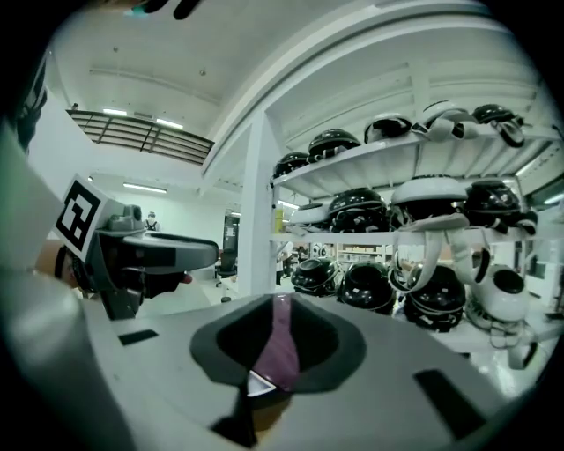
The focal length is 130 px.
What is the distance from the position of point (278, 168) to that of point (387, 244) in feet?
2.639

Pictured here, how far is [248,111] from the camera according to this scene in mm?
1277

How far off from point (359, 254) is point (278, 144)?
4879mm

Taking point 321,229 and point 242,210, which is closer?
point 321,229

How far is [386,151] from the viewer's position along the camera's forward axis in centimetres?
46.5

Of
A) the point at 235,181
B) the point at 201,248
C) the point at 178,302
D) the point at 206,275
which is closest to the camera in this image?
the point at 201,248

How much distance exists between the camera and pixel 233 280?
5.912 ft

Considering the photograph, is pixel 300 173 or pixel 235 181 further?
pixel 235 181

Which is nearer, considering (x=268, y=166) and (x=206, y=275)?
(x=268, y=166)

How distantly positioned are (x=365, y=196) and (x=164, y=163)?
12.965 feet

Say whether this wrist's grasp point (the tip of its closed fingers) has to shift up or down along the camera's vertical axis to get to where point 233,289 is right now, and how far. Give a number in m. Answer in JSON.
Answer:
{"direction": "down", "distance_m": 0.734}

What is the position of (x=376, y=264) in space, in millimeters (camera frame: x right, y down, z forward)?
(560, 223, 683)

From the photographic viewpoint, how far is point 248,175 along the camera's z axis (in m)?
1.057

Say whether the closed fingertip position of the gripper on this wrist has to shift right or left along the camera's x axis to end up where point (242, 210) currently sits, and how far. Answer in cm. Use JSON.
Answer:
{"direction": "left", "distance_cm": 32.3}

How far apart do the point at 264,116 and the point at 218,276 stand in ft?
14.140

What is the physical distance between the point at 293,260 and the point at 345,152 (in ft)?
13.586

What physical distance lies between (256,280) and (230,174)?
2726mm

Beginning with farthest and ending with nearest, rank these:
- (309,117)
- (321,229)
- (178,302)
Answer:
(178,302) → (309,117) → (321,229)

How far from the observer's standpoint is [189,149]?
105.44 inches

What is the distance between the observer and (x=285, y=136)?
169.5 centimetres

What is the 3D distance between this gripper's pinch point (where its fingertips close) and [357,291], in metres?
0.641

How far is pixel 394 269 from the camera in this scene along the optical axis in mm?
409

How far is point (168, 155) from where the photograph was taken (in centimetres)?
240.2

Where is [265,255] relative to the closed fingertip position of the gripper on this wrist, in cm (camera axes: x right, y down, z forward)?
(-12.0, 15.5, 87.2)

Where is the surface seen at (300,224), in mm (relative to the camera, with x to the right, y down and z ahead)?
(106, -18, 770)

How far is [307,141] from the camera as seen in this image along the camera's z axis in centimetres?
176.9

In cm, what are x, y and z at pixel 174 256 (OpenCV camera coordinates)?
(-9.9, 2.7, 10.2)
